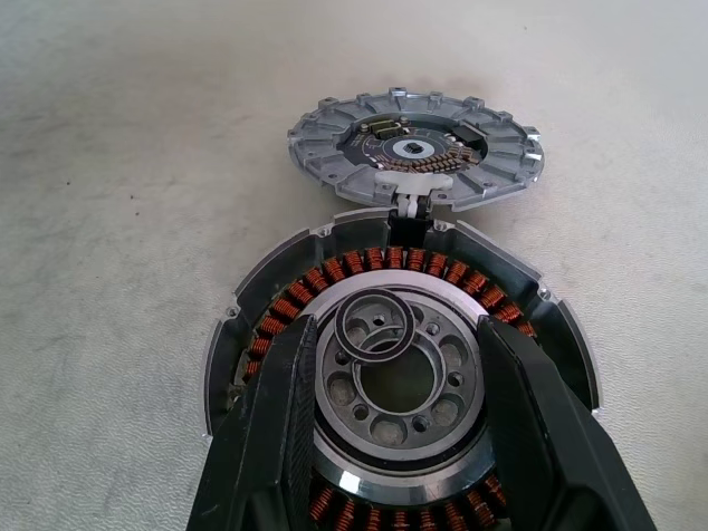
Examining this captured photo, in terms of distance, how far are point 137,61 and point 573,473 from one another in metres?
0.235

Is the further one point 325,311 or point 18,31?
point 18,31

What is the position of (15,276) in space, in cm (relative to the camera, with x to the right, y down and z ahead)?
(-11.1, 0.3, 14.4)

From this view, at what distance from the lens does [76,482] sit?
0.112 metres

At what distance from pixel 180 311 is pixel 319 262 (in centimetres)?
4.8

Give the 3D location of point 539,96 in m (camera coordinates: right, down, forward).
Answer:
(0.084, -0.077, 0.200)

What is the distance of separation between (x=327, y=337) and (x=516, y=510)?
0.054m

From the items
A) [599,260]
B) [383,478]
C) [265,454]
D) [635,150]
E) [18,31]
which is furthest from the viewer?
[18,31]

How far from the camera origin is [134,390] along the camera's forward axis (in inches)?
4.90

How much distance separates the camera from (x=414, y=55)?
0.709 feet

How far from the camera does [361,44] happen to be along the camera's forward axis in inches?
8.68

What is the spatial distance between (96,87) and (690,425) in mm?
254

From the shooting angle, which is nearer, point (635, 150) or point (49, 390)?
point (49, 390)

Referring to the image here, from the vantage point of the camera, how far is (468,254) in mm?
127

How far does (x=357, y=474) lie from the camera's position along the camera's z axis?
9.4 centimetres

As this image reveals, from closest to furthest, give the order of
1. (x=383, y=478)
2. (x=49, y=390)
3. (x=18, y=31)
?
(x=383, y=478) → (x=49, y=390) → (x=18, y=31)

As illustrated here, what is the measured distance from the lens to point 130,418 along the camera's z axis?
0.395 feet

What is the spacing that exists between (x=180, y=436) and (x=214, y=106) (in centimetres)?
13.8

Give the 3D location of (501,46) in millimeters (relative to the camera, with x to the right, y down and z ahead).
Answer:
(74, -110, 221)

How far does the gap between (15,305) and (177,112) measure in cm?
9.9

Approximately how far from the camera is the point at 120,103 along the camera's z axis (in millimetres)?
192

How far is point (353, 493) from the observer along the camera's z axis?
0.304 feet
